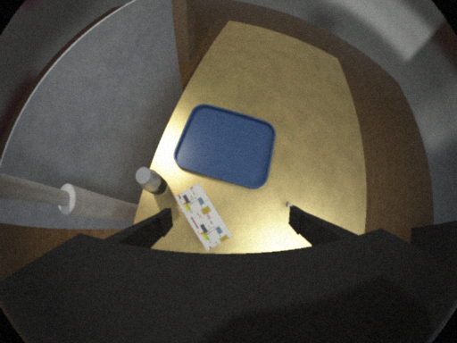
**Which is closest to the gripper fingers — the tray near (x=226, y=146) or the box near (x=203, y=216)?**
The box.

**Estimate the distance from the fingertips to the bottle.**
197 millimeters.

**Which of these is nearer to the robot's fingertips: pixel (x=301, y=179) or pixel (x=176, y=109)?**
Pixel (x=301, y=179).

